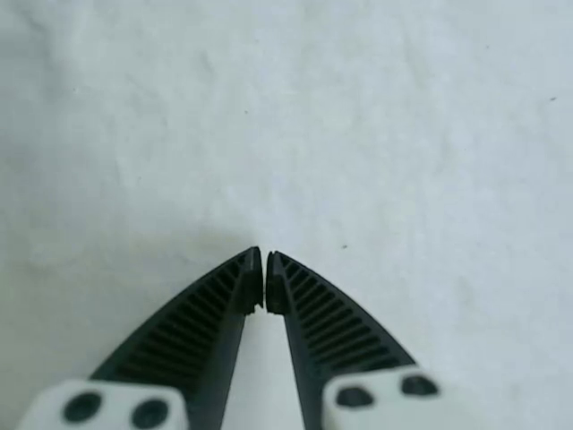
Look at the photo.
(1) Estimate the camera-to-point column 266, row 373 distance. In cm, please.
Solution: Approximately 15.2 centimeters
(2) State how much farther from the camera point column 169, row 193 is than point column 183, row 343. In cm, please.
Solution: Approximately 5.9 centimeters
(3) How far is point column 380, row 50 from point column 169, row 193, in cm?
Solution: Approximately 10.0 centimeters
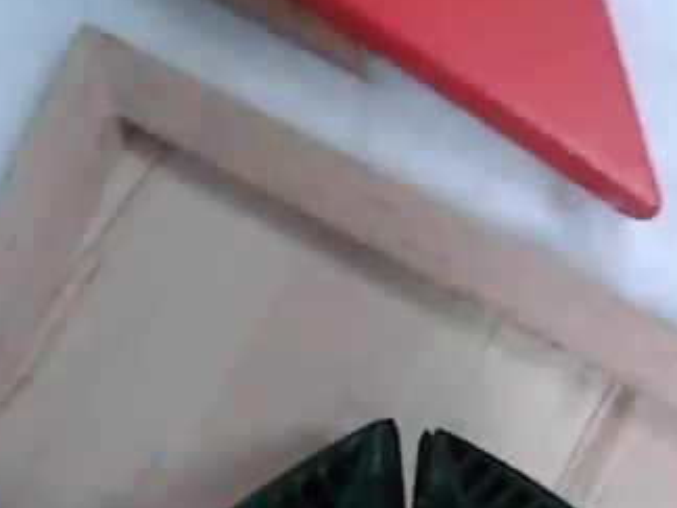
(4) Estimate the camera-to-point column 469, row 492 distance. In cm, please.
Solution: Approximately 10.9 centimeters
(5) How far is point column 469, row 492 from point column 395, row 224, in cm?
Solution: Approximately 3.9 centimeters
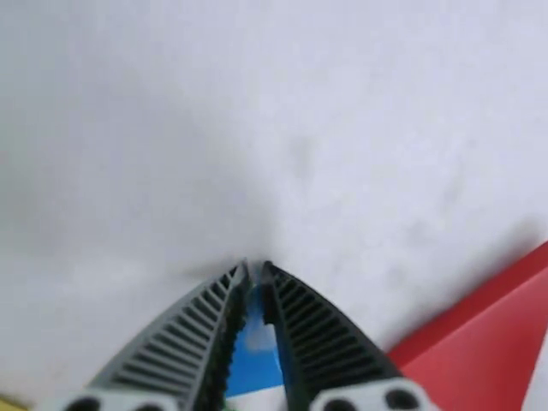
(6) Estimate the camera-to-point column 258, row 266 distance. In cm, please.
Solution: Approximately 12.0 centimeters
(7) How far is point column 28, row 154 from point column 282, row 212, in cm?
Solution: Approximately 7.2 centimeters
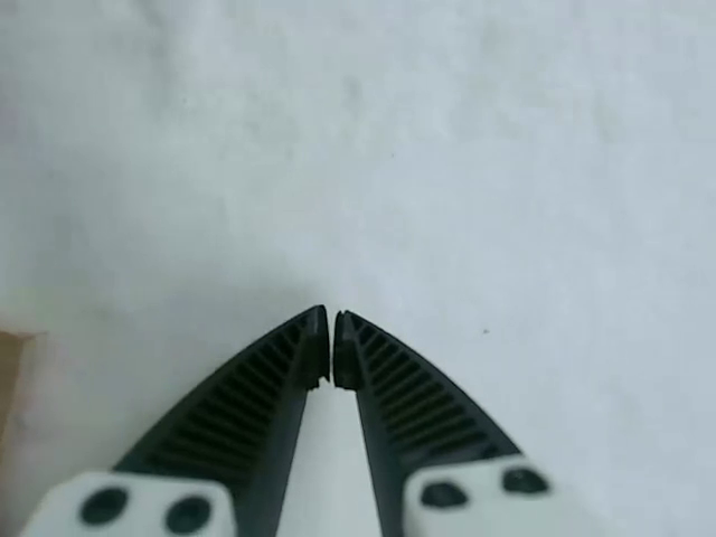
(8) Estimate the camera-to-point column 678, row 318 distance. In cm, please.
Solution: Approximately 17.2 centimeters
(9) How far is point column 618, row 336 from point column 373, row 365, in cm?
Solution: Approximately 10.0 centimeters
